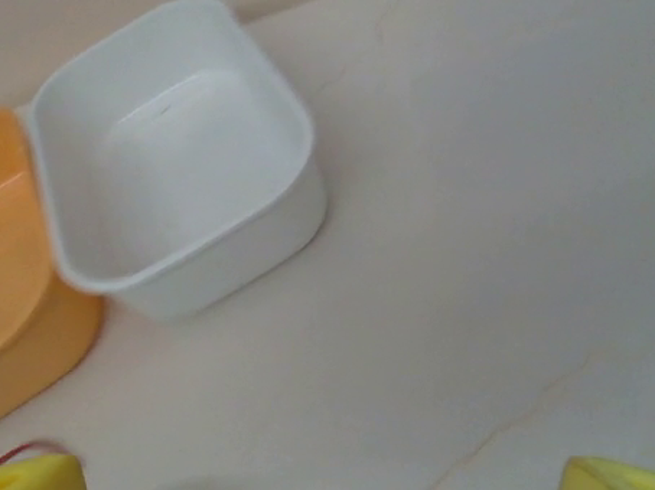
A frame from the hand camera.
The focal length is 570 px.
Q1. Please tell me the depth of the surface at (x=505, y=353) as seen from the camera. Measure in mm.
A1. about 275 millimetres

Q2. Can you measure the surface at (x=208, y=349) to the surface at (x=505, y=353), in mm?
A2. about 165 millimetres

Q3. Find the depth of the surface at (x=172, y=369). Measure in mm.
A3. about 327 millimetres

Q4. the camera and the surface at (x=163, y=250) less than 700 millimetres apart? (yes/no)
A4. yes

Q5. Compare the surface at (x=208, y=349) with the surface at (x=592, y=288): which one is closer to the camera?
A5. the surface at (x=592, y=288)

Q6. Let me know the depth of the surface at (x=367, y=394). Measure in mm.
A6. about 284 millimetres

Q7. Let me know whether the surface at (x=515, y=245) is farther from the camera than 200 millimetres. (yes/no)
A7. yes

